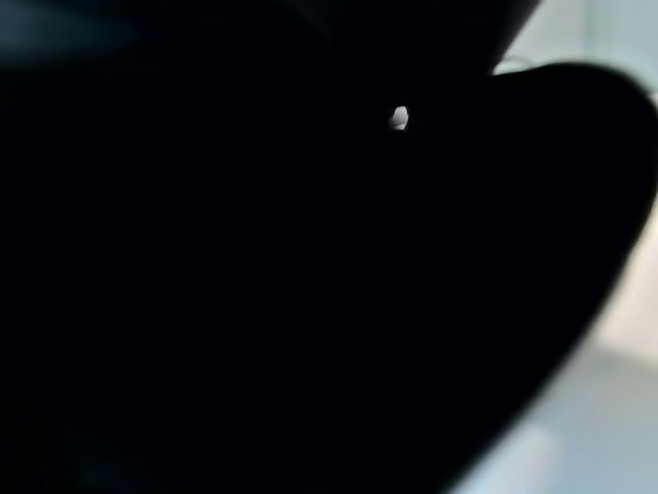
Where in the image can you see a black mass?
[307, 257]

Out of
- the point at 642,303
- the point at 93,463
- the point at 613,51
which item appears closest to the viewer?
the point at 93,463

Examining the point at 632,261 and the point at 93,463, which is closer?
the point at 93,463

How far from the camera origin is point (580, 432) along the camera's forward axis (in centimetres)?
21.2

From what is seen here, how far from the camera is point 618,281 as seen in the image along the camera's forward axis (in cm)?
22.0

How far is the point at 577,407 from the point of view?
224mm

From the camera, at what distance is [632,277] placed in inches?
6.80

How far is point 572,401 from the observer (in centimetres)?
22.9

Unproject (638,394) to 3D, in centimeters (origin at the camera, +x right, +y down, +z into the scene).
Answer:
(14.5, 5.9, 14.3)

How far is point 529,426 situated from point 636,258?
5.38 inches

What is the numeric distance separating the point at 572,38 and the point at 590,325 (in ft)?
0.897

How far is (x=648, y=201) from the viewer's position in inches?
7.02

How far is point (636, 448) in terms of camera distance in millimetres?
136

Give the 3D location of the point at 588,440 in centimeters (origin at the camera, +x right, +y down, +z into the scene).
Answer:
(17.3, 11.3, 20.3)

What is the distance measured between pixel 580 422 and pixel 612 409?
0.078ft

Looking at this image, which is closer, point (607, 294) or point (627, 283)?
point (607, 294)

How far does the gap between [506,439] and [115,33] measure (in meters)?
0.358

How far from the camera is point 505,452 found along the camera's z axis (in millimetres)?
234
